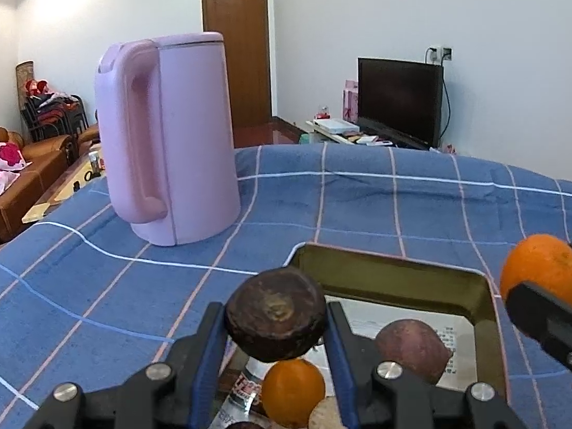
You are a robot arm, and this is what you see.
[request] If the dark brown fruit at (276,315) is towed to the left on screen, is it being pulled toward the lilac kettle?
[reply] Yes.
[request] The lilac kettle would fall on which page of a book spread, left or right, if the image is printed as-is?
[reply] Left.
[request] Centered and lined up on top of the dark brown fruit at (276,315), would the lilac kettle extend past both ends of it?
[reply] Yes.
[request] To stretch a string straight from the camera to one object, which needs the shorter string, the lilac kettle or the dark brown fruit at (276,315)?
[reply] The dark brown fruit.
[request] If your eyes travel down the frame, which of the lilac kettle or the dark brown fruit at (276,315) is the final one they meet?
[reply] The dark brown fruit.
[request] If a waterline drawn on the image rose steadily from its bottom edge, which of the lilac kettle or the dark brown fruit at (276,315) would it reach last?
[reply] The lilac kettle.
